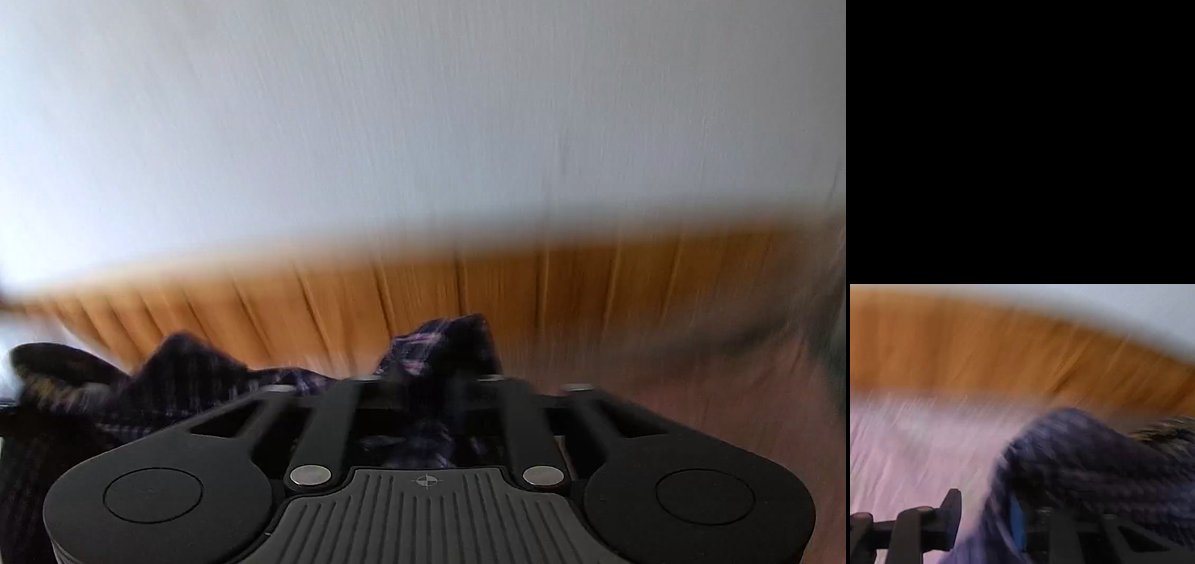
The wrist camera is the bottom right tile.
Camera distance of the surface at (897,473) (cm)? 38.5
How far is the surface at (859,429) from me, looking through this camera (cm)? 40.0
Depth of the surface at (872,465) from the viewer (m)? 0.376
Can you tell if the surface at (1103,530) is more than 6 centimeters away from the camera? Yes.
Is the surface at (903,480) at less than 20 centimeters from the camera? No.
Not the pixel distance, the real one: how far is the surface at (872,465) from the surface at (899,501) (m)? 0.073
